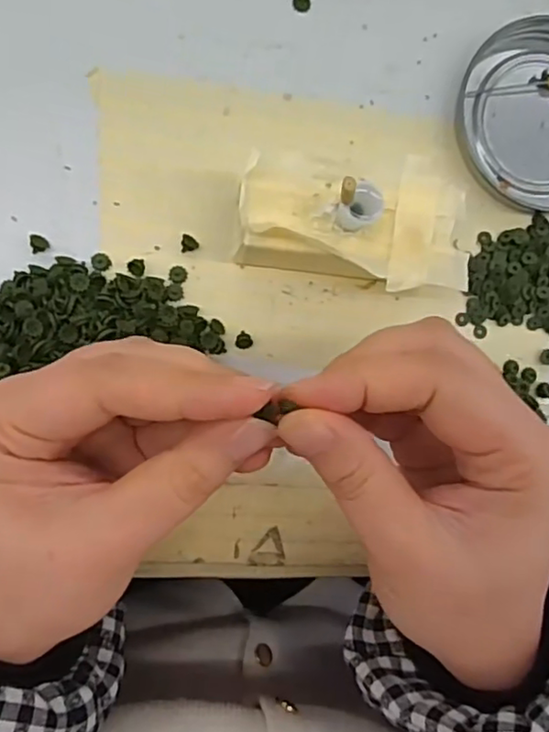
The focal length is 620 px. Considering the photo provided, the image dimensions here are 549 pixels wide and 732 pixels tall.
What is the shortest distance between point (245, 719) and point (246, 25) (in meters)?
0.281

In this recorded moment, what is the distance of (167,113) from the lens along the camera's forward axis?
0.256m

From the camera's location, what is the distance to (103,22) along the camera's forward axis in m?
0.255

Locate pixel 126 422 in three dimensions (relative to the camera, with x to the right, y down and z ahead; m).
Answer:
(-0.049, 0.019, 0.204)

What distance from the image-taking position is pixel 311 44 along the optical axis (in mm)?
265

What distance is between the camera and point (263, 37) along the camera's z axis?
0.861ft

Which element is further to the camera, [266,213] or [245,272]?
[245,272]

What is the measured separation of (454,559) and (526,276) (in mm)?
142

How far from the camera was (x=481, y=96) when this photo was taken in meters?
0.274

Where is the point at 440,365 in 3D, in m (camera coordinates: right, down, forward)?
(0.046, 0.000, 0.170)

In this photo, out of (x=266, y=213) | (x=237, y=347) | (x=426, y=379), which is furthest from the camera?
(x=237, y=347)

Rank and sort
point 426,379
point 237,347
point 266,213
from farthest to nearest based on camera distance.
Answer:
point 237,347, point 266,213, point 426,379

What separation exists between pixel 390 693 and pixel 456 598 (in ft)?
0.193

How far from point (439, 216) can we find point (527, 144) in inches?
3.02

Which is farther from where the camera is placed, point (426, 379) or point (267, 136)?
point (267, 136)

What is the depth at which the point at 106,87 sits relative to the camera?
25.3cm

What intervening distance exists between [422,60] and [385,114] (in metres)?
0.029

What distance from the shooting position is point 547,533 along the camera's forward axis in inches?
7.20

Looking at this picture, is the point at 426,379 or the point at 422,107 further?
the point at 422,107

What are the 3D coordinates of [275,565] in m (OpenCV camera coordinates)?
(0.000, 0.084, 0.252)

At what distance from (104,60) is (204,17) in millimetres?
45

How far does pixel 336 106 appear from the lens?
0.869 ft

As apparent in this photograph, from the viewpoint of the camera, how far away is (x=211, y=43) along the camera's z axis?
0.259 meters
